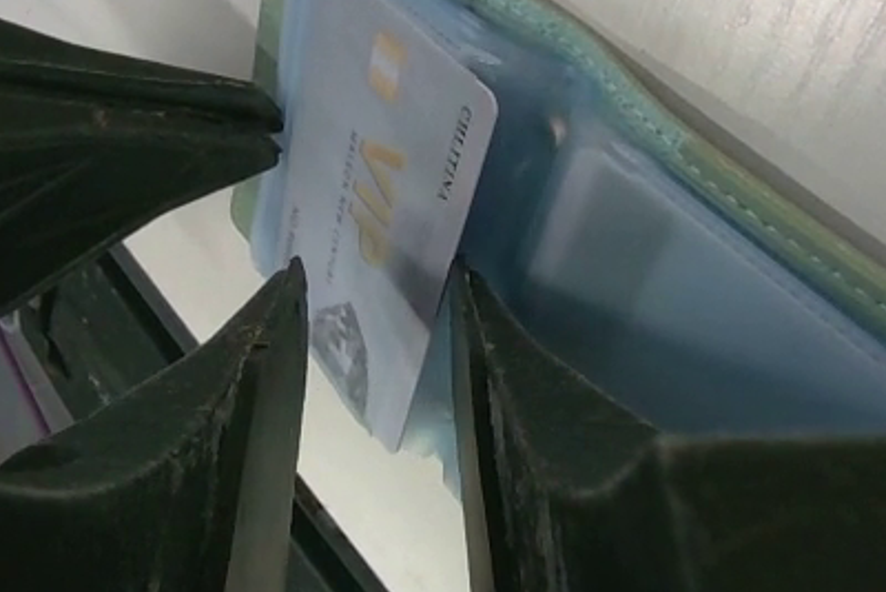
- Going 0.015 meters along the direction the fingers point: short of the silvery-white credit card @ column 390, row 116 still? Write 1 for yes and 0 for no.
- 1
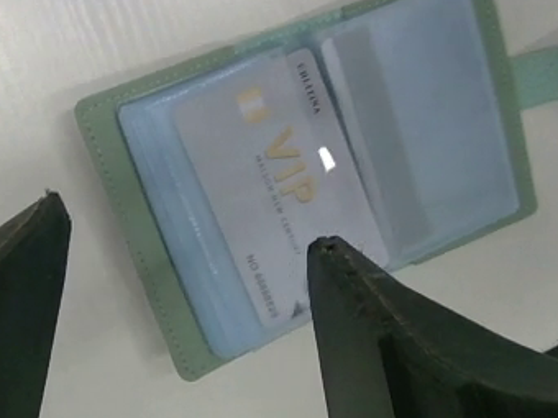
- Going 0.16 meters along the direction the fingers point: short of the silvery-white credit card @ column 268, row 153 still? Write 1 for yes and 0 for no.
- 0
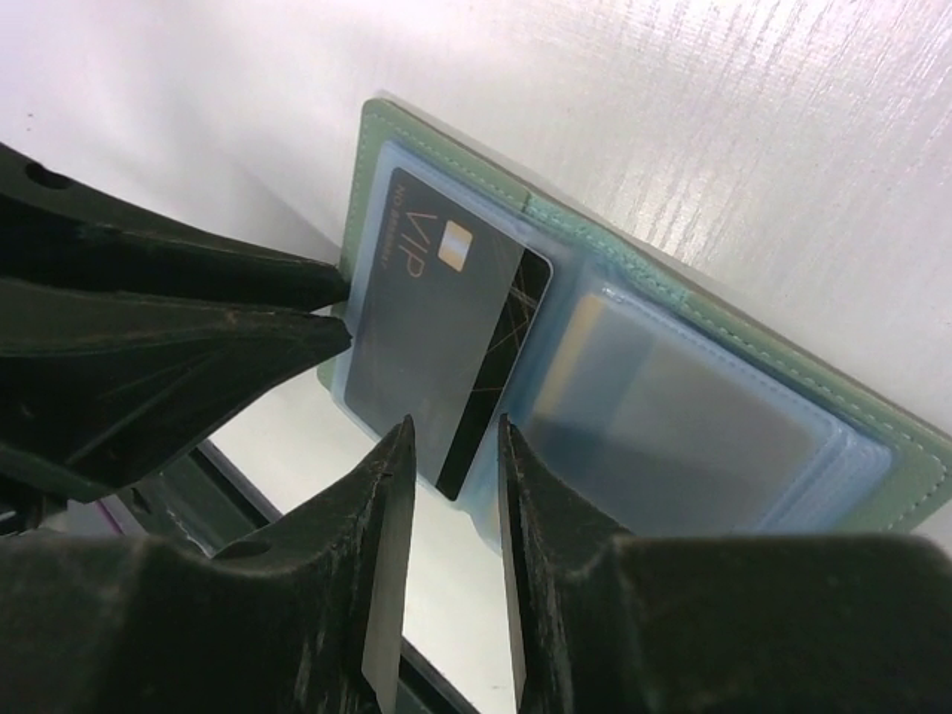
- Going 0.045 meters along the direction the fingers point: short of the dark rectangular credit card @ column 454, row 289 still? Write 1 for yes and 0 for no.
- 0
